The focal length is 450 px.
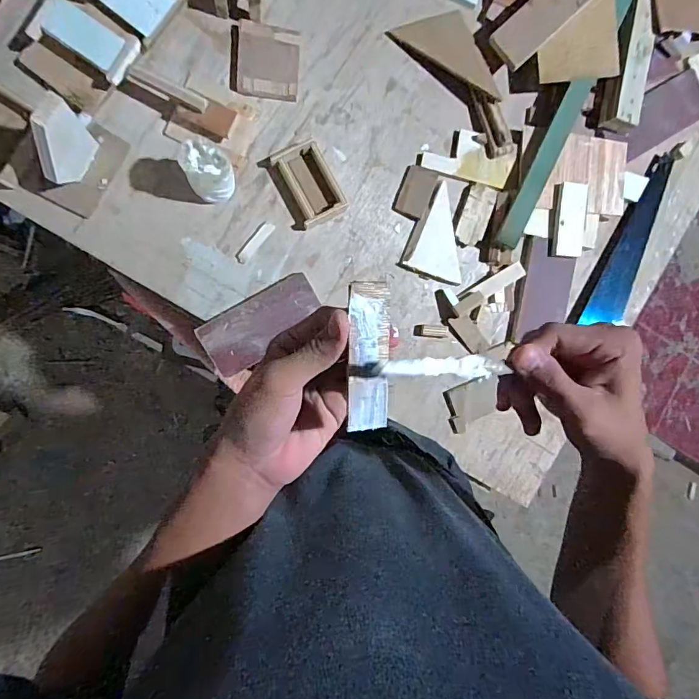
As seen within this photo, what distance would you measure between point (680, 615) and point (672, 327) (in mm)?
1109

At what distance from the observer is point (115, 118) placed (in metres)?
0.692

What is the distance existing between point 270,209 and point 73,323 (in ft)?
3.200

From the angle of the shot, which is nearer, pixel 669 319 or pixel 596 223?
pixel 596 223

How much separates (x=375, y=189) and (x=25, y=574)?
63.27 inches

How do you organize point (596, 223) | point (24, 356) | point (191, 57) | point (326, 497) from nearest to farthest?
point (326, 497)
point (191, 57)
point (596, 223)
point (24, 356)

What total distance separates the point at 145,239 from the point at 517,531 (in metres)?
0.807

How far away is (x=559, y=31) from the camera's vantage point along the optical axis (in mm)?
730

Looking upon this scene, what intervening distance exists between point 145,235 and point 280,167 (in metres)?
0.235

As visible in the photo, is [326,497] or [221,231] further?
[221,231]

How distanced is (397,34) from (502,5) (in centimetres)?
19.3

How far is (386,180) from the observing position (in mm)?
767

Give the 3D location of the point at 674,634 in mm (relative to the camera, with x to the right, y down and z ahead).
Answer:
(1239, 1086, 1638)

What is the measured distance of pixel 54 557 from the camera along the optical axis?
1.483m

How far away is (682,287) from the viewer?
1.521 m

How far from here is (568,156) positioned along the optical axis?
783 mm

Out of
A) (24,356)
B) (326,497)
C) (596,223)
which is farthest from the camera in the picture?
(24,356)

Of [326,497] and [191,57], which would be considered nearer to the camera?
[326,497]

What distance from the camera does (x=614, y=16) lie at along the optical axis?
0.744 meters

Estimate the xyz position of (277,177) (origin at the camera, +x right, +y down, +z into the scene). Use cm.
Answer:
(-11.5, -27.7, 73.7)

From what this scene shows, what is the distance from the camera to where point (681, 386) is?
148.2 cm

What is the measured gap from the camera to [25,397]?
1421 mm

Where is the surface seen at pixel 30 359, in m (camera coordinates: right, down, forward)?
(-0.960, 0.031, 1.405)
